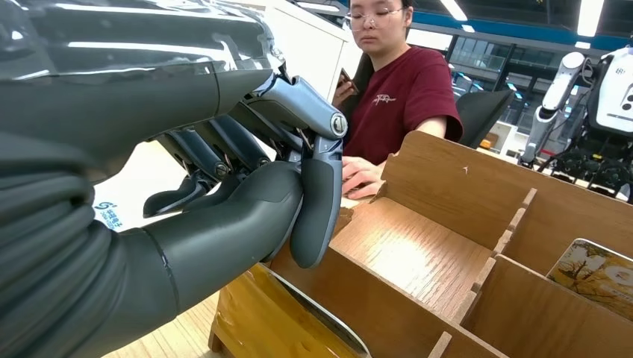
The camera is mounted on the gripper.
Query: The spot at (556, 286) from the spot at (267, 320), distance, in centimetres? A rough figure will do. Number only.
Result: 13
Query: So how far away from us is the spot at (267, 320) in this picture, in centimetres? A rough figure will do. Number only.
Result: 15
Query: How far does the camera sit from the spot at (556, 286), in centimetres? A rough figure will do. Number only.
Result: 15
